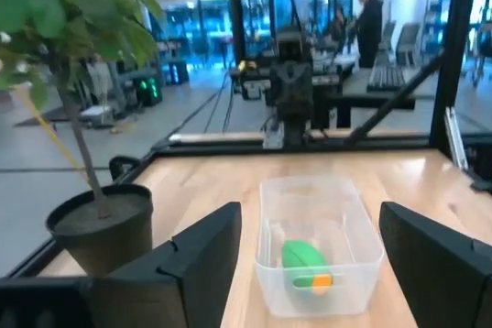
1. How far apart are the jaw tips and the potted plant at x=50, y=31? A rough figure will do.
27 cm
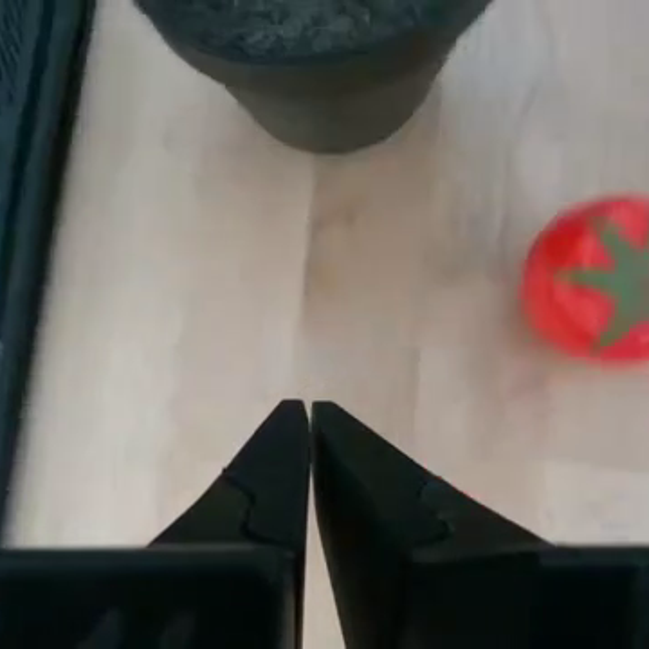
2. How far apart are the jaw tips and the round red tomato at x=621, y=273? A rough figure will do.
12 cm
